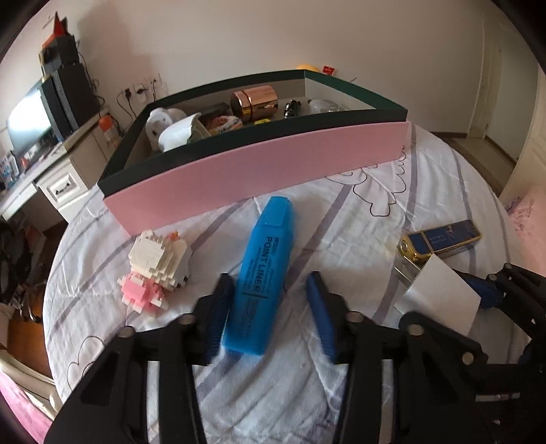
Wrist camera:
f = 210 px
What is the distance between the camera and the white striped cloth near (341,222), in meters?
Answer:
0.143 m.
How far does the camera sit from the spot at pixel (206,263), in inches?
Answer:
5.2 in.
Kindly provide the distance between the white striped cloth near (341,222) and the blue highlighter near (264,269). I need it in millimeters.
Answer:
68 mm.
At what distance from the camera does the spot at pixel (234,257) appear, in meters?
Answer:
0.133 m.
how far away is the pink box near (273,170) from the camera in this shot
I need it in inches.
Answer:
6.1 in.
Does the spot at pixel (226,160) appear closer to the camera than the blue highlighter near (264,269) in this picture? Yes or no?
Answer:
No.
